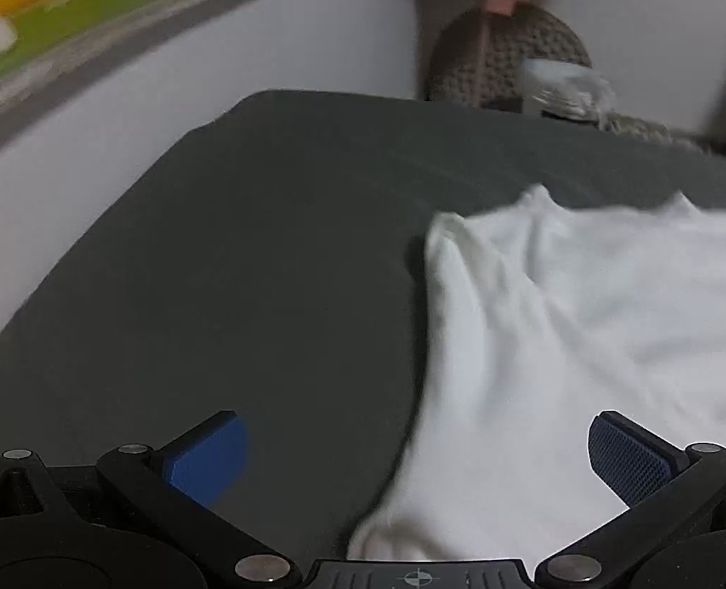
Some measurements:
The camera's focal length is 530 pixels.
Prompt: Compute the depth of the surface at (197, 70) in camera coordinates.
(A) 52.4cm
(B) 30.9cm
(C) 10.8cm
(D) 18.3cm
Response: A

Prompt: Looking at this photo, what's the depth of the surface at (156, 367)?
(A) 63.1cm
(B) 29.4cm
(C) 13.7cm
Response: B

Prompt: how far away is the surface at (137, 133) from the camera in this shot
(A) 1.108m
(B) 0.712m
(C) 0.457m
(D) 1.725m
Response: C

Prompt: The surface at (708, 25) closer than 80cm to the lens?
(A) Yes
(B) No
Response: B

